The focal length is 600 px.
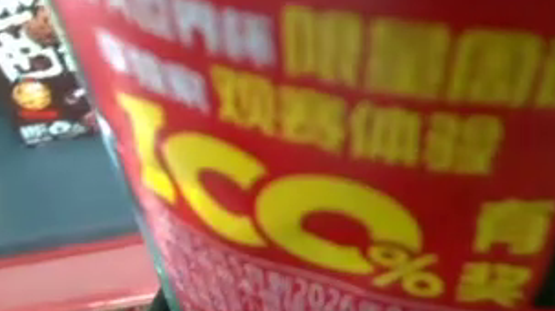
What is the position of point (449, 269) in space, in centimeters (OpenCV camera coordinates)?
(1.3, 0.9, 4.4)

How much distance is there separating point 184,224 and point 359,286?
0.016 m

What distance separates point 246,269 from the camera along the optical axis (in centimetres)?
5.2

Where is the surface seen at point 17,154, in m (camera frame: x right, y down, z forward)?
(-0.162, 0.000, 0.390)

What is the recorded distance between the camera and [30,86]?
1.218 ft

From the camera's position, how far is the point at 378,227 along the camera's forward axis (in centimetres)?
4.4

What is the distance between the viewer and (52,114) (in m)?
0.383

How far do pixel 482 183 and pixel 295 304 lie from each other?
0.021 meters

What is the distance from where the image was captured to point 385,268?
4.6 cm

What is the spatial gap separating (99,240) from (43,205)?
0.160 ft

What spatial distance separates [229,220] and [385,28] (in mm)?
21

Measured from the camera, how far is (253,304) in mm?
55

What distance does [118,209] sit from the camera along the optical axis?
1.131ft

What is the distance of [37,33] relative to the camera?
1.154 ft

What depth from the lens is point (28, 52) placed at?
1.174 feet

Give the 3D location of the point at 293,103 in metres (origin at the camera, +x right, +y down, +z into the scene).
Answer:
(0.001, -0.003, 0.039)
